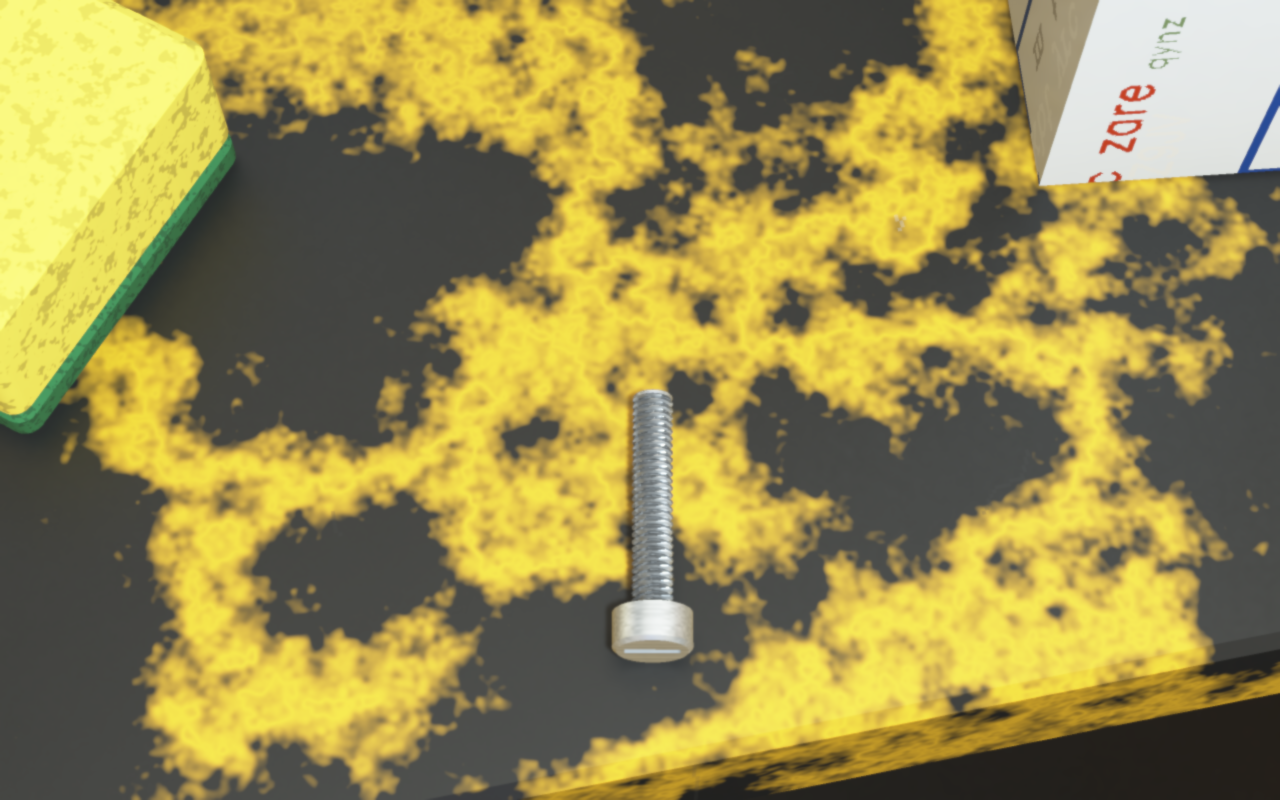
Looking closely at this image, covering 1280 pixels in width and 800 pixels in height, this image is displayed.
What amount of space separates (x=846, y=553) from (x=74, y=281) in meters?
0.118

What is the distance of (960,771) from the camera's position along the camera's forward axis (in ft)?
3.682

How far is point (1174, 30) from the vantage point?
0.313m

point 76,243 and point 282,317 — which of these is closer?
point 76,243

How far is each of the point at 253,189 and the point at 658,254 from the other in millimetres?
64

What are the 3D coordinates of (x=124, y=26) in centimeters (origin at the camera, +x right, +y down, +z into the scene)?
(-7.5, -5.4, 32.6)

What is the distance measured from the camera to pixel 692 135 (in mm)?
356

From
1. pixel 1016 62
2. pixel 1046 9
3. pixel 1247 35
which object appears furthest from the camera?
pixel 1016 62

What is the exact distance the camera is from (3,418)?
33.0 cm

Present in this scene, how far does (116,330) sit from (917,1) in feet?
0.453

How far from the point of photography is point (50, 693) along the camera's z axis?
0.318 meters

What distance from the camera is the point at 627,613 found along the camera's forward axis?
0.312 metres

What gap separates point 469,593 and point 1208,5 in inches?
5.20

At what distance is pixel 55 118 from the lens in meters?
0.320

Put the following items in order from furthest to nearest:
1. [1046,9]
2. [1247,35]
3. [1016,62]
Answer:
[1016,62]
[1046,9]
[1247,35]

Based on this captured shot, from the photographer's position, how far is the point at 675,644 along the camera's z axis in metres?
0.312

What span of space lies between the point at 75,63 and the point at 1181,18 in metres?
0.156

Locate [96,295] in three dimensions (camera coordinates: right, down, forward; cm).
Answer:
(-8.0, -1.5, 33.0)

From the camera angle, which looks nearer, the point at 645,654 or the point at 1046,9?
the point at 645,654

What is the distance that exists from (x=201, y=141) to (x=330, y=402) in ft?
0.144

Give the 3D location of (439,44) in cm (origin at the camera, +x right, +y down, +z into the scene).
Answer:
(-3.2, -5.7, 36.3)

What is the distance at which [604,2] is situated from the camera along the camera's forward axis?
0.366 m

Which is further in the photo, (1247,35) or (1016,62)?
(1016,62)
